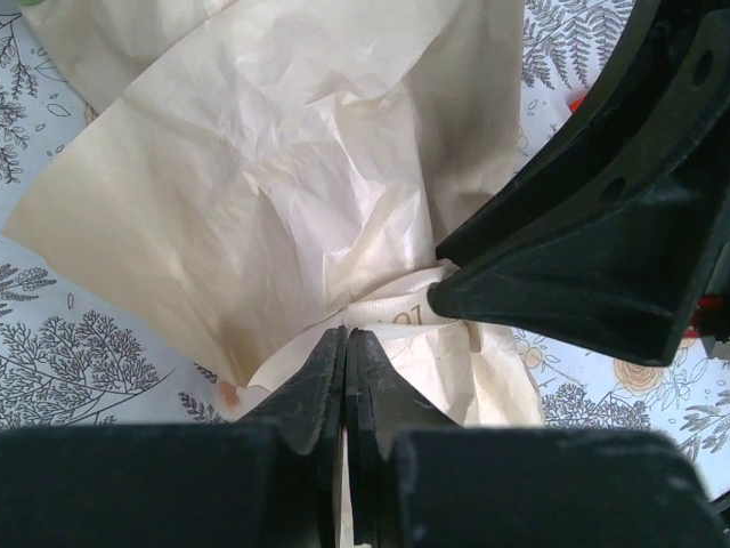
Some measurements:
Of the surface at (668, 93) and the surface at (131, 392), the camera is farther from the surface at (131, 392).
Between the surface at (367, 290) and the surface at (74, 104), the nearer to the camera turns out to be the surface at (367, 290).
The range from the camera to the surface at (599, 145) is 16 cm.
